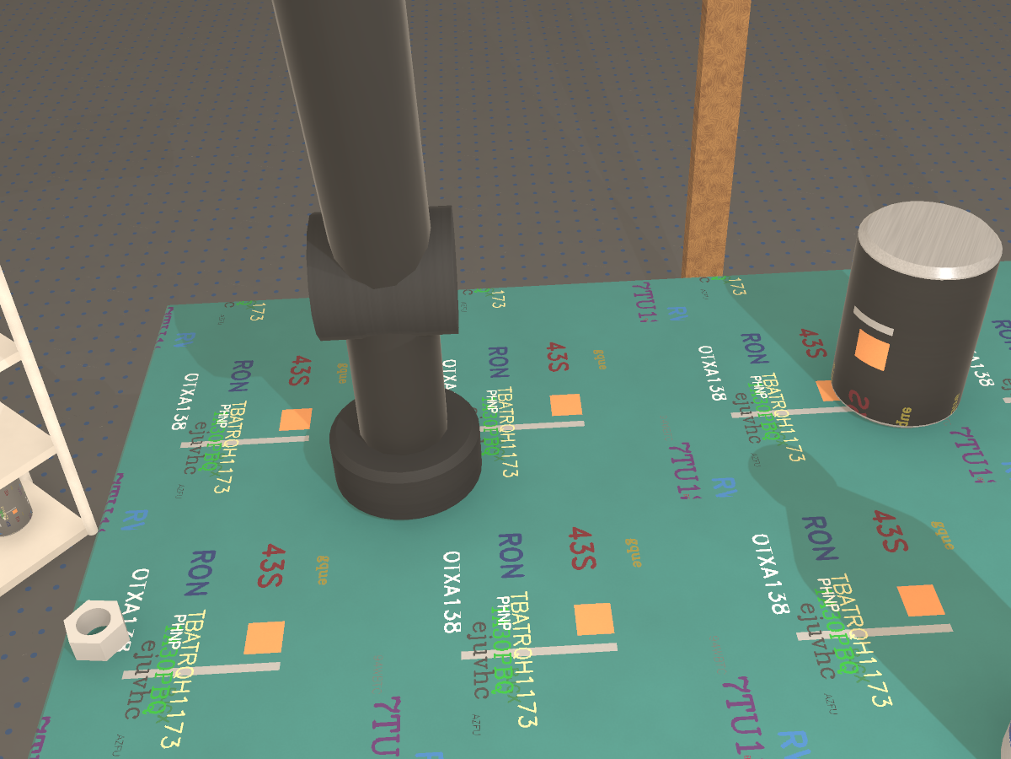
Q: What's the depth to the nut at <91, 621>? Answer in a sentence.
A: The nut at <91, 621> has a depth from the camera of 22.3 inches.
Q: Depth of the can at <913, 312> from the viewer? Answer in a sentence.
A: The z-distance from the camera to the can at <913, 312> is 24.0 inches.
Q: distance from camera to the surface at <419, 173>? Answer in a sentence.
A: Along the camera's viewing axis, the surface at <419, 173> is 19.5 inches out.
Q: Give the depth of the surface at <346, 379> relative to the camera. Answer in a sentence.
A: The surface at <346, 379> appears at a camera distance of 28.1 inches.
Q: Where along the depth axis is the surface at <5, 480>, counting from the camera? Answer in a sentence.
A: The scene depth at the surface at <5, 480> is 60.8 inches.
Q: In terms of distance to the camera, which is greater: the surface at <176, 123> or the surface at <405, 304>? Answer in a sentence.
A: Of the surface at <176, 123> and the surface at <405, 304>, the camera is farther from the surface at <176, 123>.
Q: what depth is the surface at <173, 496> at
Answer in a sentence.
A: The photo places the surface at <173, 496> at a depth of 25.2 inches.
